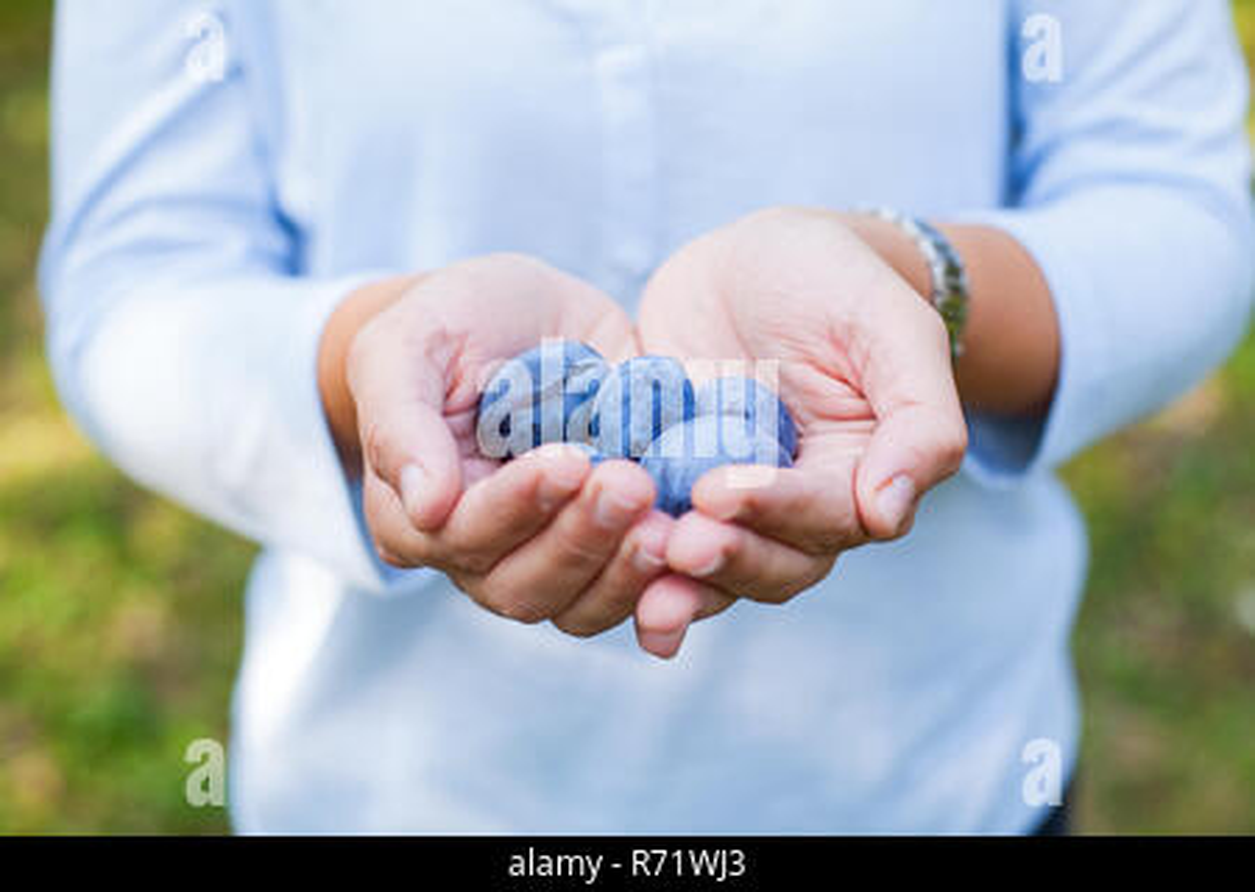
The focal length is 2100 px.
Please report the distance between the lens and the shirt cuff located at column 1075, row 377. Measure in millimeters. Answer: About 687 mm
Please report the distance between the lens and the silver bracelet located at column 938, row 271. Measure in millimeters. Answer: About 666 mm
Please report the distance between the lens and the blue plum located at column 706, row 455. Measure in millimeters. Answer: About 616 mm
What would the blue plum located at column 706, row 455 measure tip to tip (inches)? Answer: About 1.5 in
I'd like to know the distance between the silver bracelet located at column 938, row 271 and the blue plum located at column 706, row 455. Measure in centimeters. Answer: About 10.8 cm
